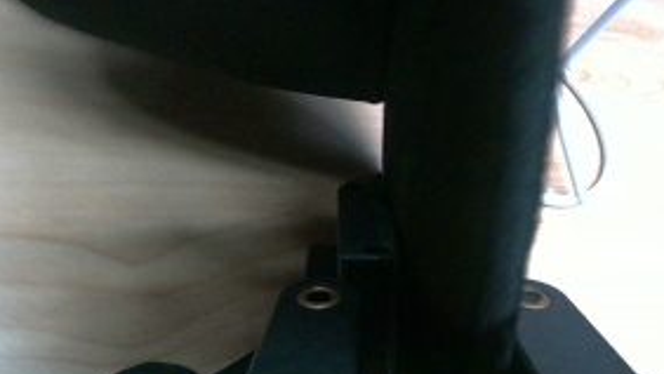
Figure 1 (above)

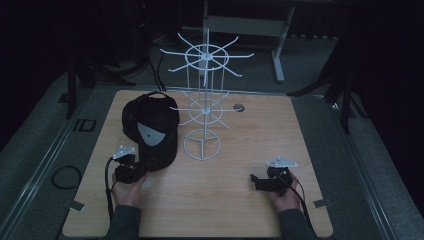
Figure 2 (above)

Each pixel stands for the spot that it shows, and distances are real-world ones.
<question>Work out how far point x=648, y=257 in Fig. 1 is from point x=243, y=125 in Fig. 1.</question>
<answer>roughly 20.3 cm</answer>
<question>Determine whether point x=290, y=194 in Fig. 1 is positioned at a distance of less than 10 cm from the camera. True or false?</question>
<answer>false</answer>
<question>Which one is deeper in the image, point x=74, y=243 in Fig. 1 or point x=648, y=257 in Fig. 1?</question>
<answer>point x=648, y=257 in Fig. 1</answer>
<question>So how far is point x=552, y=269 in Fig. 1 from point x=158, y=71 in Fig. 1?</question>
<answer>roughly 17.9 cm</answer>
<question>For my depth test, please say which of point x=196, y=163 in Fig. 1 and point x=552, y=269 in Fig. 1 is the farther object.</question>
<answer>point x=552, y=269 in Fig. 1</answer>
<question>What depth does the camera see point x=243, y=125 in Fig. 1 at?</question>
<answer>roughly 19.6 cm</answer>
